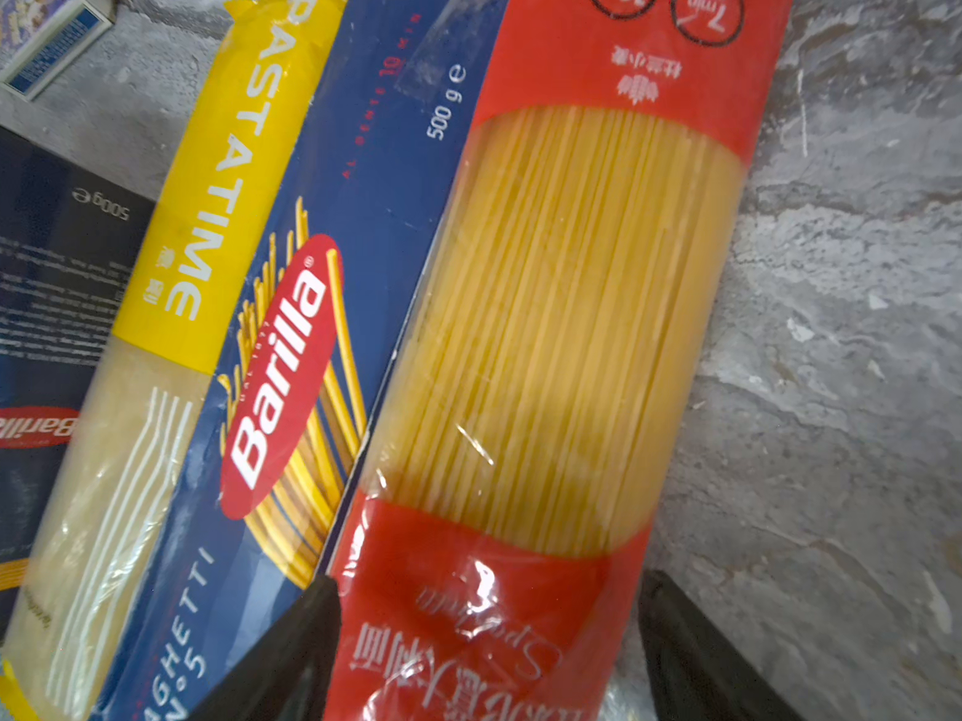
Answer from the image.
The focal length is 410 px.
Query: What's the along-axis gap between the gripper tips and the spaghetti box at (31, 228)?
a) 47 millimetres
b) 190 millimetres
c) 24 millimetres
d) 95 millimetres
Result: d)
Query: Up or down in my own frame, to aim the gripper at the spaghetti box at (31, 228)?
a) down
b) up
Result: b)
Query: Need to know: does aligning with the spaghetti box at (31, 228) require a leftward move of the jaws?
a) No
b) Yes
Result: b)
